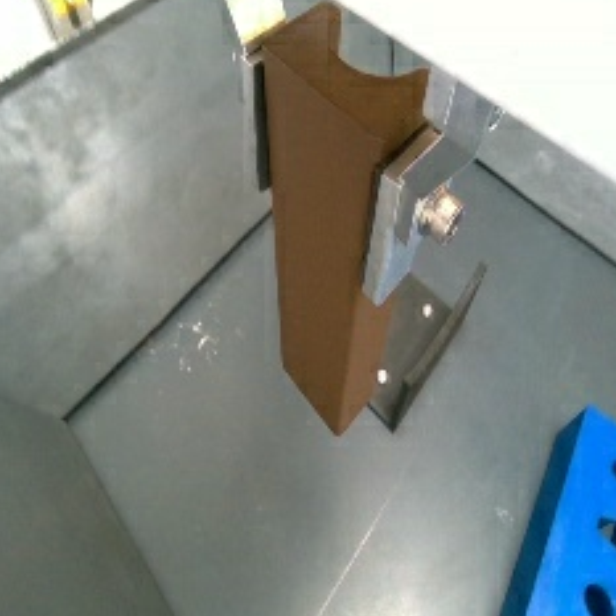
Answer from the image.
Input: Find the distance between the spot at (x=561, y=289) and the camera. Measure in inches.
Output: 17.6 inches
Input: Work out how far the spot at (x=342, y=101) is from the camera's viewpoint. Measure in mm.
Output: 113 millimetres
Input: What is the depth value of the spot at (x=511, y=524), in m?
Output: 0.347 metres
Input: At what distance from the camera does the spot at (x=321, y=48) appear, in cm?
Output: 12.5 centimetres
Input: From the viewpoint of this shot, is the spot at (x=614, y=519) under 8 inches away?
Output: Nope
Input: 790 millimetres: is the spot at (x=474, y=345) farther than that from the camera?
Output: Nope
